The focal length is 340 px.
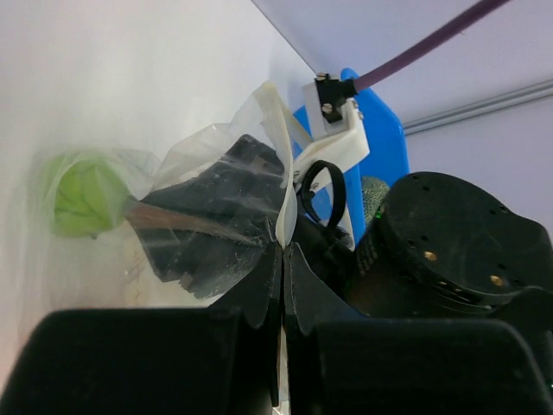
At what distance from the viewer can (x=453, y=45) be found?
2.222 feet

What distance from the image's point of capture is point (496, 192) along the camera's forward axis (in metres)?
0.793

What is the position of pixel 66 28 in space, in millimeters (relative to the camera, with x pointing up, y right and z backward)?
(167, -201, -312)

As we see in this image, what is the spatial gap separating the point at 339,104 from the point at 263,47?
455 mm

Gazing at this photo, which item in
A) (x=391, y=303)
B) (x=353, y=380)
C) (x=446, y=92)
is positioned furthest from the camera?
(x=446, y=92)

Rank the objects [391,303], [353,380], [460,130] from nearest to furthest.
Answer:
[353,380], [391,303], [460,130]

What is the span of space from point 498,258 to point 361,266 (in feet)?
0.162

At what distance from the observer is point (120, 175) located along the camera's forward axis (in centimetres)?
32.6

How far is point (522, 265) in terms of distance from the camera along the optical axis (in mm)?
112

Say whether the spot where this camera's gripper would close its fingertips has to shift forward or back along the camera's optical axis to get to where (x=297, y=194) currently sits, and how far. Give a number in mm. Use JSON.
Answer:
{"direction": "forward", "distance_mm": 62}

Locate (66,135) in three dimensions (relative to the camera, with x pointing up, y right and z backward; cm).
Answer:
(6.5, -19.1, -29.6)

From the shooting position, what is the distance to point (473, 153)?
0.842 meters

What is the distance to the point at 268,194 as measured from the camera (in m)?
0.184

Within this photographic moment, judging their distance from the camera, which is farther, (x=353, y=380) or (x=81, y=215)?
(x=81, y=215)

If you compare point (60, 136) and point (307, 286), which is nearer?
point (307, 286)

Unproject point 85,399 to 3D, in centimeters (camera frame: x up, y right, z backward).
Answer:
(-1.7, -1.7, -2.9)

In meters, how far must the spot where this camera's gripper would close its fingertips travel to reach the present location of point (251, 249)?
0.037

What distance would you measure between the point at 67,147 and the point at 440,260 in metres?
0.313

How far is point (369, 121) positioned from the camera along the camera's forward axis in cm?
70.7

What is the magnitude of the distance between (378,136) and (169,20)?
49.9 cm

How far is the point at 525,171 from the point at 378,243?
83.1 centimetres

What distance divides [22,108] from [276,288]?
295 mm

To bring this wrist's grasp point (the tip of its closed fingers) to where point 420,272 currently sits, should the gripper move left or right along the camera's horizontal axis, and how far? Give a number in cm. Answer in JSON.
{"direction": "right", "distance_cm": 4.5}

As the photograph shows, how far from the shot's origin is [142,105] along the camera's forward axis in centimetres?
36.5

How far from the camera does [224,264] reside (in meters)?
0.186

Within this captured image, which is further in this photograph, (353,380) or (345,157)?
(345,157)

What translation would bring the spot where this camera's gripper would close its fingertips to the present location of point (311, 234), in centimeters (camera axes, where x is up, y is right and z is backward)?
(0.4, 1.7, -4.7)
